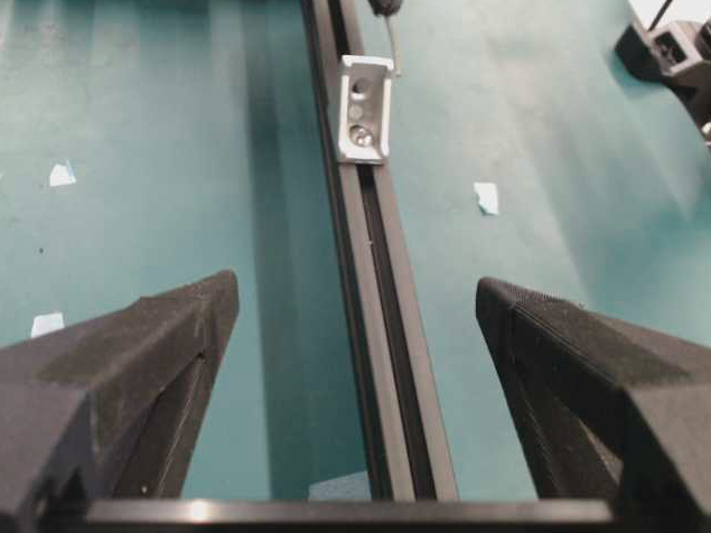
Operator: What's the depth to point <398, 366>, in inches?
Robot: 8.6 in.
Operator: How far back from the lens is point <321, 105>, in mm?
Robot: 290 mm.
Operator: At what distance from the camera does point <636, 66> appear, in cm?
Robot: 39.5 cm.
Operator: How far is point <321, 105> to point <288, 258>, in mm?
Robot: 65 mm.
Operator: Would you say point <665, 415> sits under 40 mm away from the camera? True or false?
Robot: False.
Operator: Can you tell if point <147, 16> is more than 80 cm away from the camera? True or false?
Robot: False.
